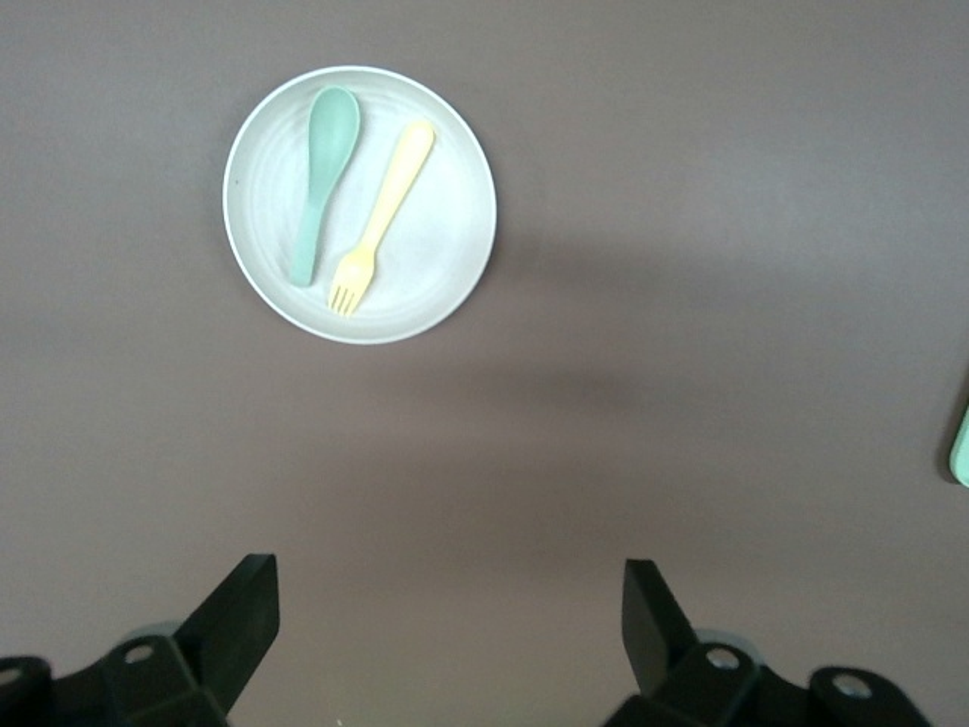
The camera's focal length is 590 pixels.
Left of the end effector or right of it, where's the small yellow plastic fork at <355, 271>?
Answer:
left
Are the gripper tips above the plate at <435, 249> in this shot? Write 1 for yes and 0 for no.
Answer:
0
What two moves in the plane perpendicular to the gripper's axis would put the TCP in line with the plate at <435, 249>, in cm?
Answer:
left by 3.3 and up by 13.1
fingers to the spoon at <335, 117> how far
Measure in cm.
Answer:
37.1
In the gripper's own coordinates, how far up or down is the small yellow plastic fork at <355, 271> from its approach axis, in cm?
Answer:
up by 11.3
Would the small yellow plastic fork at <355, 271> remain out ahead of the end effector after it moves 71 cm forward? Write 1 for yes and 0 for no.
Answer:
0
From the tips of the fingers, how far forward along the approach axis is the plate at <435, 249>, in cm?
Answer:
31.8
